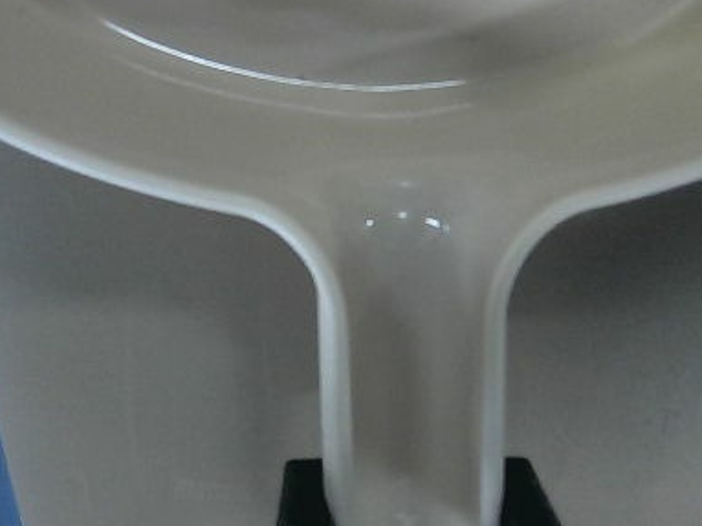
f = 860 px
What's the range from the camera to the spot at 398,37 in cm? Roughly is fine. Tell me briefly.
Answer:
I'd say 19 cm.
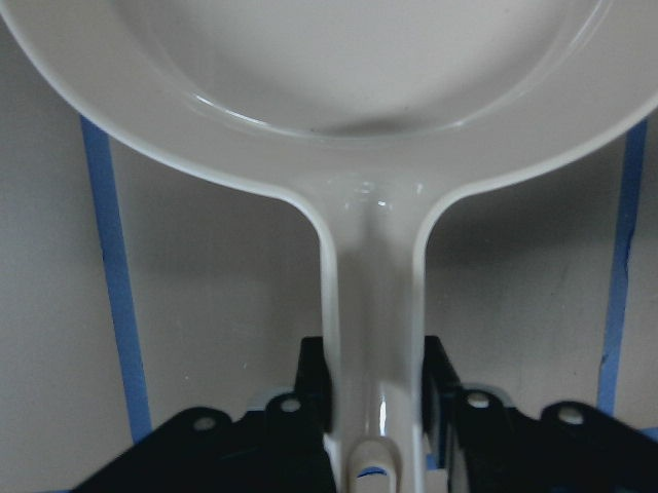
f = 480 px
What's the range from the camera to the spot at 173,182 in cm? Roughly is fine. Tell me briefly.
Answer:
I'd say 21 cm.
